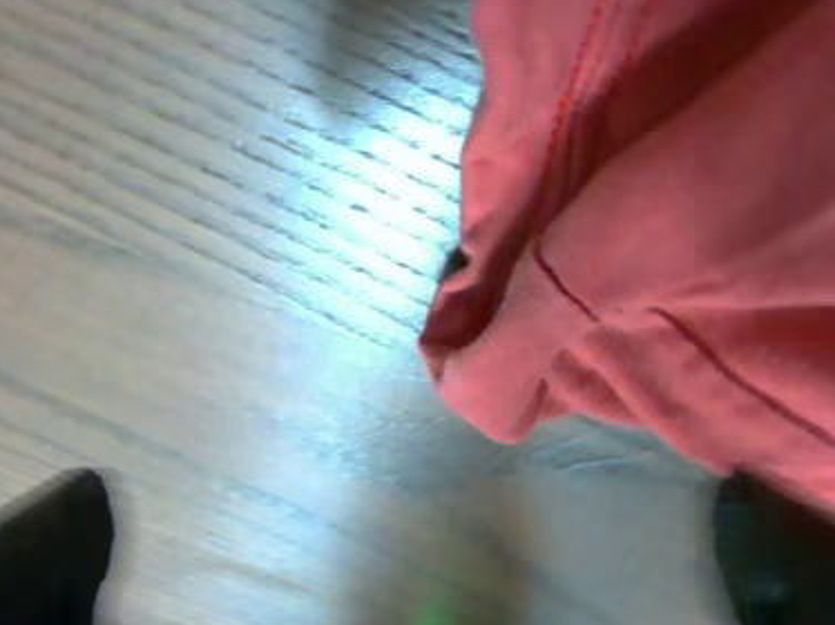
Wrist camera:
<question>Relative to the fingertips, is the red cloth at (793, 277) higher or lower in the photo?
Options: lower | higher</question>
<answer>higher</answer>
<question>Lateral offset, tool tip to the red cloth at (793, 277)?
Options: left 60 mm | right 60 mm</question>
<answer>right 60 mm</answer>
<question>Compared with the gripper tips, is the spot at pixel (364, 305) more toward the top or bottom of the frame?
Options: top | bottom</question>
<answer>top</answer>
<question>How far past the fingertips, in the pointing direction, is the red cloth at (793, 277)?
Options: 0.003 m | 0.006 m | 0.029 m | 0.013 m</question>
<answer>0.029 m</answer>
